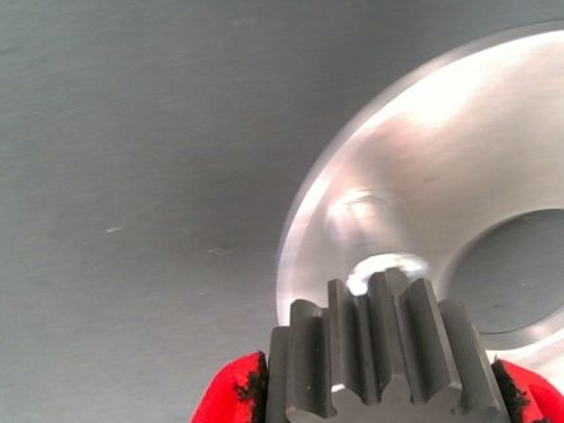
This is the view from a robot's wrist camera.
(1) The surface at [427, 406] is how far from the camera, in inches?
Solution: Roughly 2.8 in
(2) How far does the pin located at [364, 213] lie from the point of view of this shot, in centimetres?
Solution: Roughly 12.3 cm
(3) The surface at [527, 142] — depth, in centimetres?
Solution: Roughly 11.5 cm
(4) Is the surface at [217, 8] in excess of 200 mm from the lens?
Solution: No
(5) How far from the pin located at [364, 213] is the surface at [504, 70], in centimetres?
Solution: Roughly 4.4 cm
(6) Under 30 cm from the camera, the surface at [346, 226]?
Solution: Yes
